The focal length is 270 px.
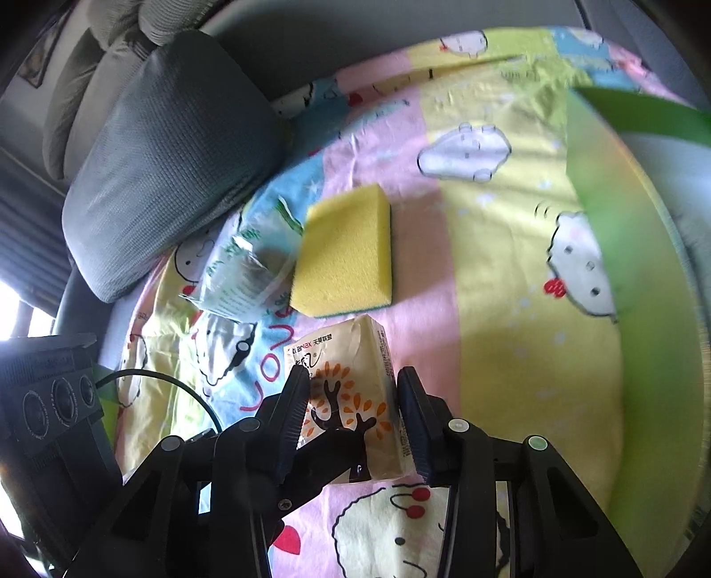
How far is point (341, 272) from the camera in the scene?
163 mm

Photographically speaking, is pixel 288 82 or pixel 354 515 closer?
pixel 354 515

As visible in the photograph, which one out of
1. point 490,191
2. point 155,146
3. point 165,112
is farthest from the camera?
point 155,146

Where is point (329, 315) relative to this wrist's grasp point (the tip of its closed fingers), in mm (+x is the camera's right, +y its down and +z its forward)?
(-18, -28, 60)

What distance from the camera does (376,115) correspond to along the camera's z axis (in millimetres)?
303

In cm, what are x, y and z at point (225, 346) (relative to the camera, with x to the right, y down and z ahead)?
(-11.8, 3.9, 23.1)

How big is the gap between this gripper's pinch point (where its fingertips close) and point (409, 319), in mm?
52

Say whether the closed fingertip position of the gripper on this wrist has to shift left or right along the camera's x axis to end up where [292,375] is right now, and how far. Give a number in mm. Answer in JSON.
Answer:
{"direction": "left", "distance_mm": 26}

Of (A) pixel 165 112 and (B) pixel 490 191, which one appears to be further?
(A) pixel 165 112

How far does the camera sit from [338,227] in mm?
180

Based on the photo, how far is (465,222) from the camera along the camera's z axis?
0.538ft

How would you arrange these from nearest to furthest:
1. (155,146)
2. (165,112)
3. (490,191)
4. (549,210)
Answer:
(549,210), (490,191), (165,112), (155,146)

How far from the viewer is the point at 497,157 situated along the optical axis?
168mm

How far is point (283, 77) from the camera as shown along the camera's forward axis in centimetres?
34.3

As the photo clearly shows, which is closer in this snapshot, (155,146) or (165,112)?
(165,112)

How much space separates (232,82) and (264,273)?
329 millimetres

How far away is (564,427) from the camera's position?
0.300ft

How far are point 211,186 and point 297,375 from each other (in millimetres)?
322

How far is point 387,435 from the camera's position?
3.85 inches

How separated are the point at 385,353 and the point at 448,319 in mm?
47

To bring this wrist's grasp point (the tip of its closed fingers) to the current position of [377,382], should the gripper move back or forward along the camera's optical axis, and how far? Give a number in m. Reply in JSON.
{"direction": "back", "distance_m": 0.022}

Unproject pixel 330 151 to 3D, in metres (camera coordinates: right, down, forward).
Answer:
(-0.026, -0.175, 0.279)

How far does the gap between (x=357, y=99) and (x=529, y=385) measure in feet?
1.51

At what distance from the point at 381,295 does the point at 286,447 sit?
0.10 meters

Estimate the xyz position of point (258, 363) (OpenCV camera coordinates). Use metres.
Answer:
(-0.076, 0.047, 0.208)

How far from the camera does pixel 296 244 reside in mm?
191

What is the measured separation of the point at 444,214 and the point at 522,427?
0.466ft
